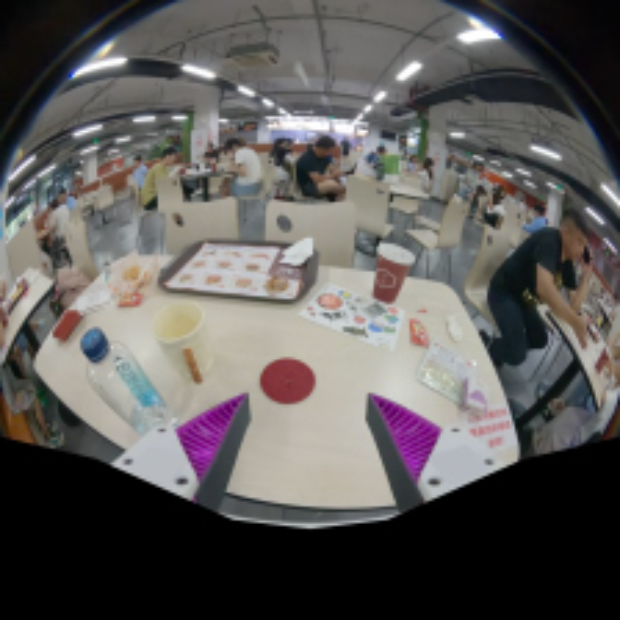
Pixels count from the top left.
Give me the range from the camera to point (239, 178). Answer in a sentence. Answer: The z-distance from the camera to point (239, 178) is 246.2 centimeters.
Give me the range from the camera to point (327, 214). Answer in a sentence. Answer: The z-distance from the camera to point (327, 214) is 84.2 centimeters.
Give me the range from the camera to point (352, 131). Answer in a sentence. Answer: The z-distance from the camera to point (352, 131) is 583.1 centimeters.
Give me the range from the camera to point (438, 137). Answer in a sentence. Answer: The z-distance from the camera to point (438, 137) is 437.4 centimeters.
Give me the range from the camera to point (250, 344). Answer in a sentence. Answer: The z-distance from the camera to point (250, 344) is 43.8 centimeters.
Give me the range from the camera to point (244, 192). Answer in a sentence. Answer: The z-distance from the camera to point (244, 192) is 256.3 centimeters.
